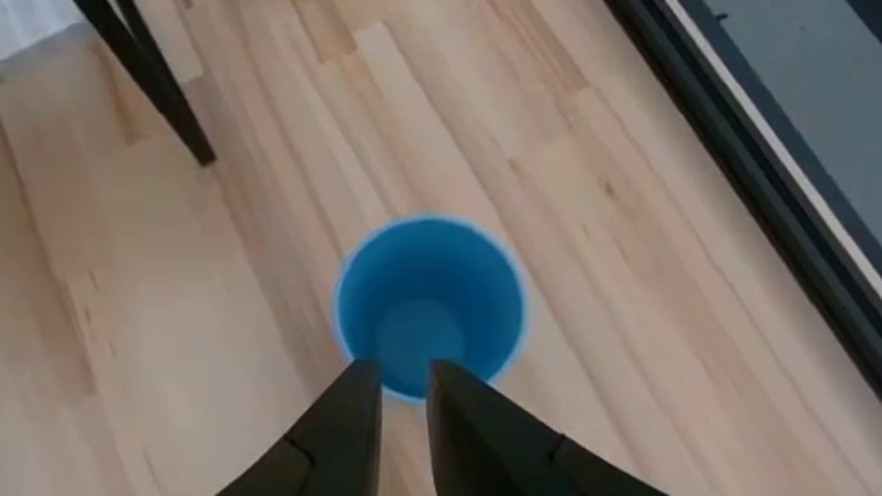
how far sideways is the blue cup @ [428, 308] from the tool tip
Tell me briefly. 3.3 centimetres to the right, more or less.
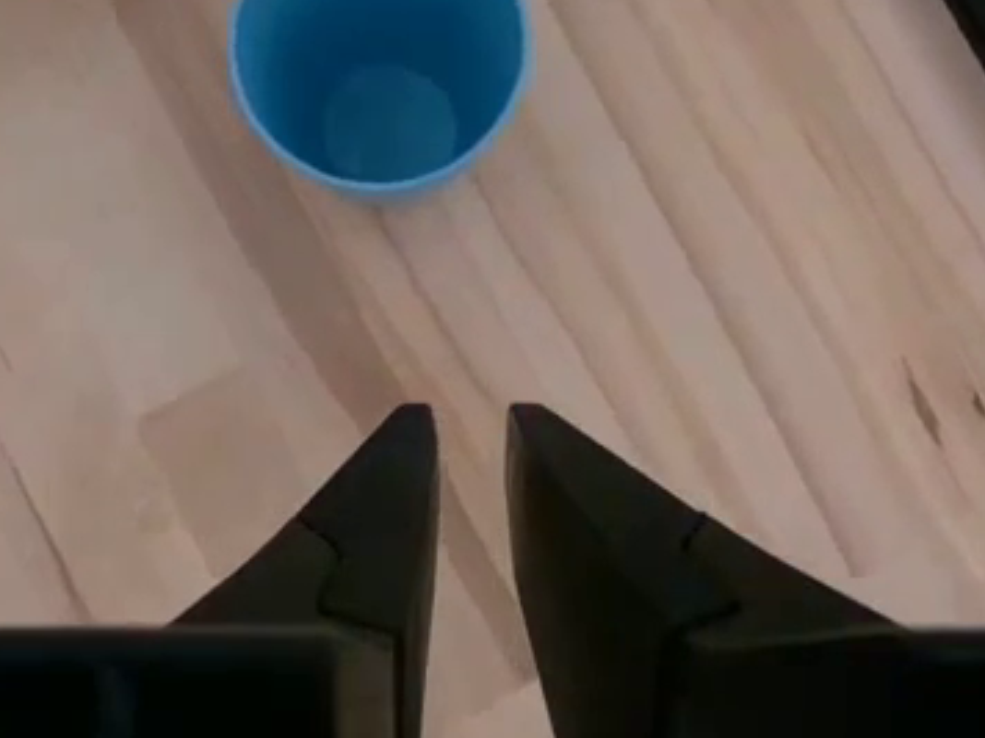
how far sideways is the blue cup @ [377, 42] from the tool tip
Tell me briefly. 1.7 centimetres to the left, more or less.
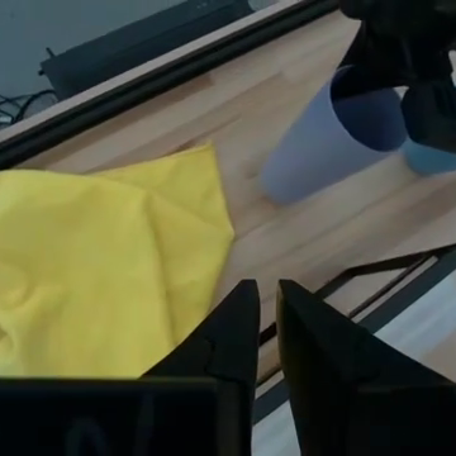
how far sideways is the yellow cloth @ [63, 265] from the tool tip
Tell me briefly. 17.1 centimetres to the left, more or less.
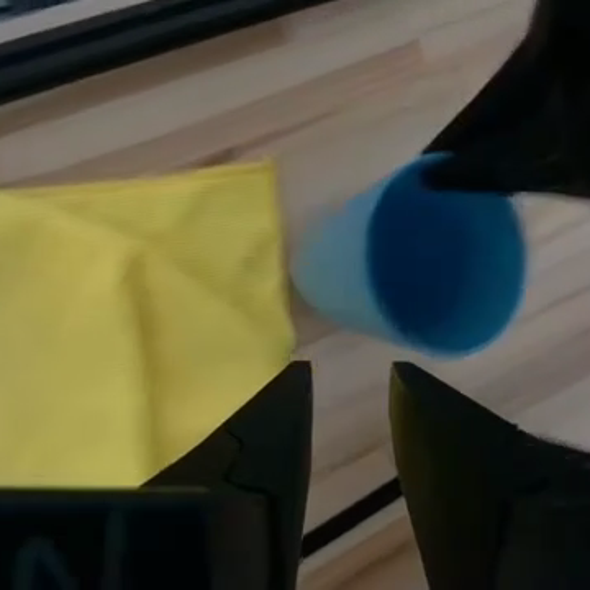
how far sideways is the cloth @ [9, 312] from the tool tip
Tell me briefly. 15.4 centimetres to the left, more or less.
